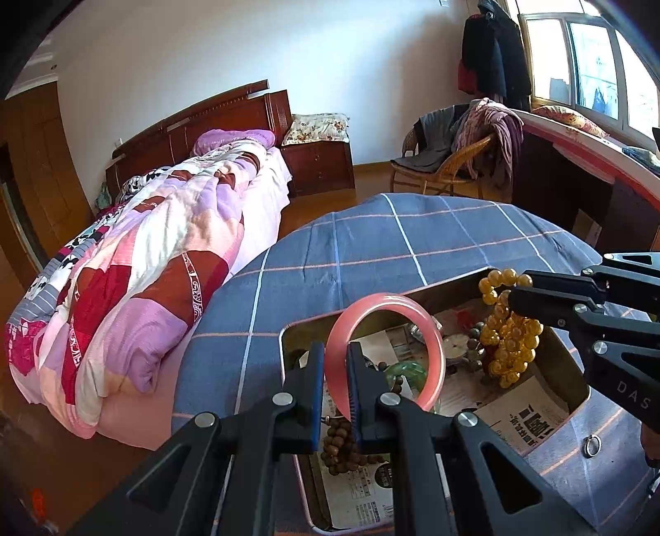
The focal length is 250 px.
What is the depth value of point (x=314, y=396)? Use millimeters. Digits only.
81

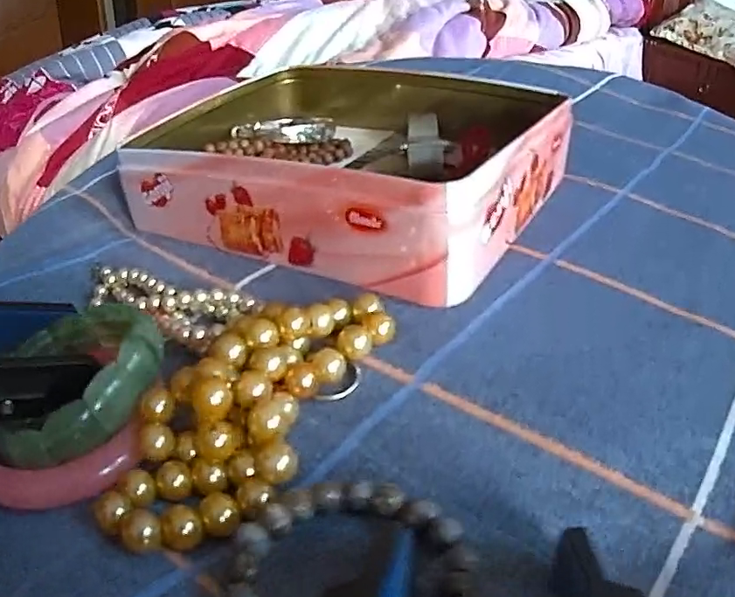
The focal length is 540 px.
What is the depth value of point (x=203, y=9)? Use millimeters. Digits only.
1882

